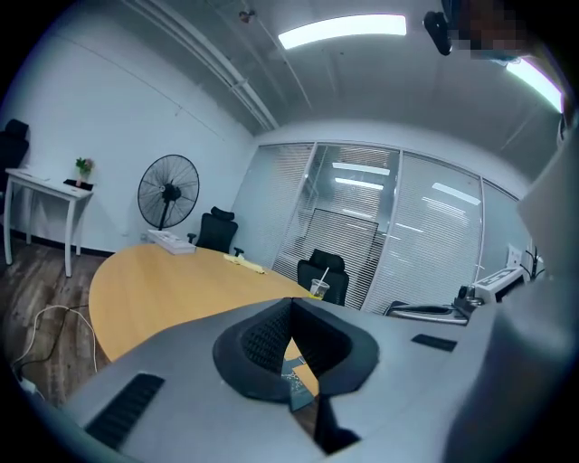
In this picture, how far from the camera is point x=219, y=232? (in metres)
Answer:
About 1.721 metres
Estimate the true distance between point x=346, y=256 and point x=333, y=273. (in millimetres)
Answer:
About 252 millimetres
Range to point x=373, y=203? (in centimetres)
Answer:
About 127.8 centimetres
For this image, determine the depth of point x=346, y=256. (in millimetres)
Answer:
About 1309 millimetres
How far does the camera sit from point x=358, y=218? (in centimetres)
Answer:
About 132.3 centimetres
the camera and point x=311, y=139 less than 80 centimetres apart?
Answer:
Nope
